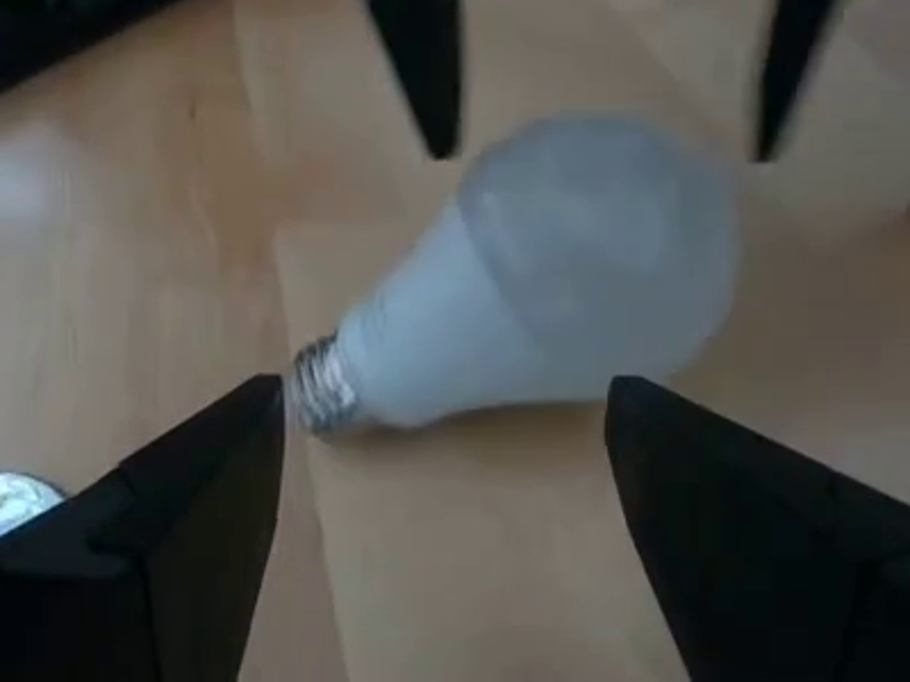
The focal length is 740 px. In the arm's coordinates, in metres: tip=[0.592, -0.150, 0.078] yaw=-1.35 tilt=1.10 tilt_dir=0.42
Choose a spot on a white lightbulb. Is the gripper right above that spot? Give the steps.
White lightbulb: at (556, 308)
Going straight down, the gripper lands at: (544, 564)
Gap right in the image ~ 0.017 m
Gap up in the image ~ 0.034 m
Image right, in the arm's axes = (cos(yaw), sin(yaw)) = (cos(-1.35), sin(-1.35)) = (0.219, -0.976)
Image up, in the arm's axes = (-sin(yaw), cos(yaw)) = (0.976, 0.219)
Move = gap right * image right + gap up * image up = 0.017 * (0.219, -0.976) + 0.034 * (0.976, 0.219) = (0.037, -0.009) m
New position = tip + move = (0.592, -0.150) + (0.037, -0.009) = (0.629, -0.159) m
Distance to move = sqrt(0.037**2 + (-0.009)**2) = 0.038 m
Lined up (within 0.02 m)? 0.038 >= 0.02, so no
